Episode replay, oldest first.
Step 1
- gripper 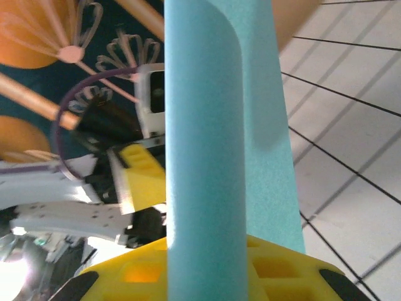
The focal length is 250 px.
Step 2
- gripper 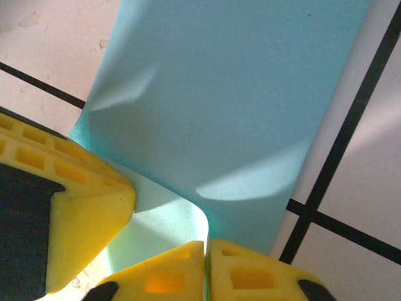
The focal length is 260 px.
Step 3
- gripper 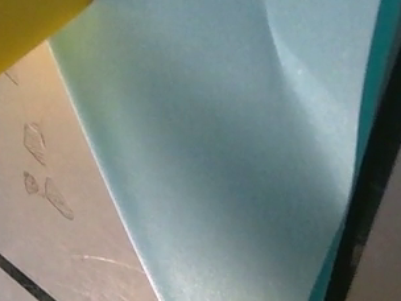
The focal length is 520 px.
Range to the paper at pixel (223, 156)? Maybe 8.2 cm.
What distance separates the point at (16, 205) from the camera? The camera is 12.4 cm from the point at (16, 205).
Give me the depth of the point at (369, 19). Its depth is about 6.5 cm.
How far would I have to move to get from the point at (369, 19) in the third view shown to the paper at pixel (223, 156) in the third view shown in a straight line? Close to 2.9 cm.
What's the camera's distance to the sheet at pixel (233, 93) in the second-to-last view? The depth is 9.7 cm.
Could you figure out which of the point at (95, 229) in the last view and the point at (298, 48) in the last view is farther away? The farther one is the point at (95, 229) in the last view.
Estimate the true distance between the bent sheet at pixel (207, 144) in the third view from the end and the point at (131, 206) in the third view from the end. Just about 15.0 cm.
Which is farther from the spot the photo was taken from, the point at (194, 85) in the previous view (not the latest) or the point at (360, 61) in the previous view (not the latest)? The point at (194, 85) in the previous view (not the latest) sits farther back.
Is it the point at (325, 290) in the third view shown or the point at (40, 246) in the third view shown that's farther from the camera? The more distant is the point at (40, 246) in the third view shown.
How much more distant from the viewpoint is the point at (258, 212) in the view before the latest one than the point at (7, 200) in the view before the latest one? Depth difference is 2.6 cm.
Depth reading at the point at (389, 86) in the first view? About 38.3 cm.
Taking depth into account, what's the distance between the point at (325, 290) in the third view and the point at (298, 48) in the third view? Approximately 3.3 cm.
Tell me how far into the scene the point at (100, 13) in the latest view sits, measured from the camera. I'd say 9.5 cm.
